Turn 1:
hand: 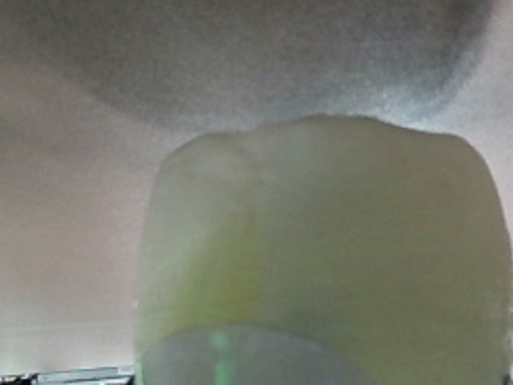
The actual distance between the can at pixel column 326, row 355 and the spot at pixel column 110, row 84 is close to 64mm.
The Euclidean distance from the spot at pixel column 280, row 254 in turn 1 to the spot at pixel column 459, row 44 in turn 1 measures 49mm.
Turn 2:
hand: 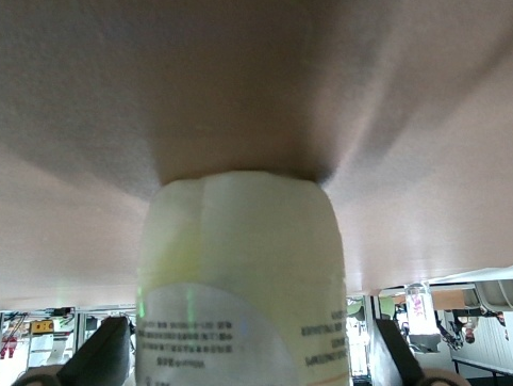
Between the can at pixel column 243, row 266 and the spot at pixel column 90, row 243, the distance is 161mm.
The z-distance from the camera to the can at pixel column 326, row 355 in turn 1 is 119mm.
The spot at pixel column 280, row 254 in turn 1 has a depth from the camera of 122mm.
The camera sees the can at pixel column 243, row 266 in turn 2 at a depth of 111mm.
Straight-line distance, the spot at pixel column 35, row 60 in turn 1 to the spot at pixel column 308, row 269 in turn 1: 58mm.
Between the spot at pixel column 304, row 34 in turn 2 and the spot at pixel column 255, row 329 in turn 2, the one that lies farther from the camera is the spot at pixel column 255, row 329 in turn 2.
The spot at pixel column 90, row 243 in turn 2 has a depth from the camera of 242mm.
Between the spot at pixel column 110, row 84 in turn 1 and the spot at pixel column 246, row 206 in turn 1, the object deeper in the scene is the spot at pixel column 110, row 84 in turn 1.
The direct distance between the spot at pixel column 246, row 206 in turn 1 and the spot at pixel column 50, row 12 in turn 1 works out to 41mm.
